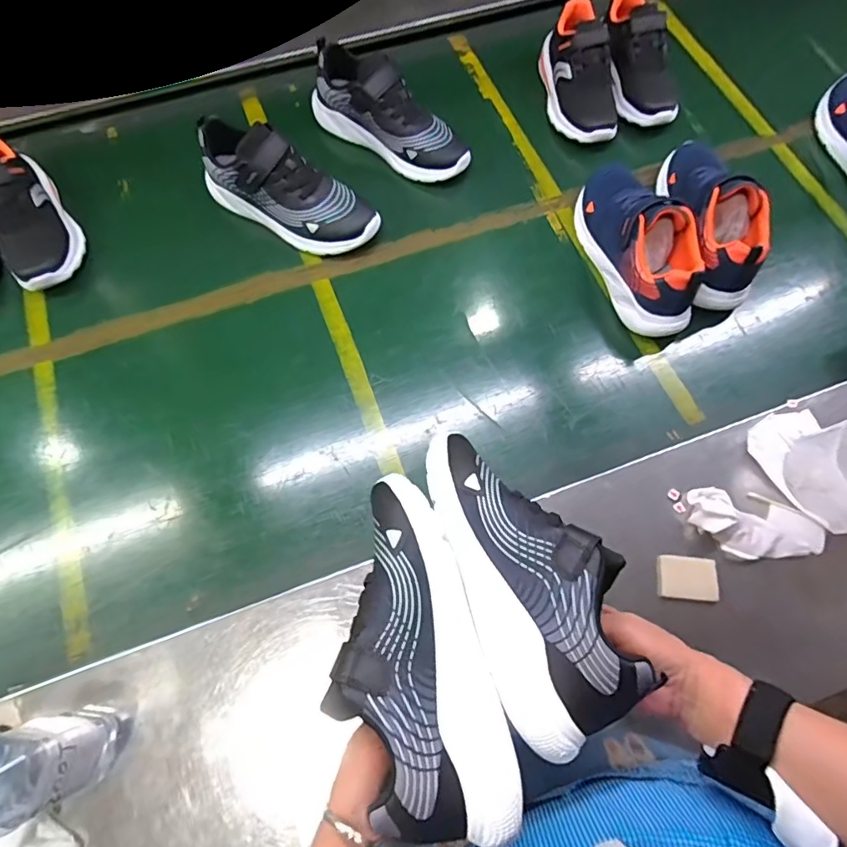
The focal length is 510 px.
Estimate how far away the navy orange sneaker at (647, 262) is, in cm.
63.8
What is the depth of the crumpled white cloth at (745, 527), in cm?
52.2
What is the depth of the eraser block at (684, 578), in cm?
51.7
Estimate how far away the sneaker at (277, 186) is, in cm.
65.3
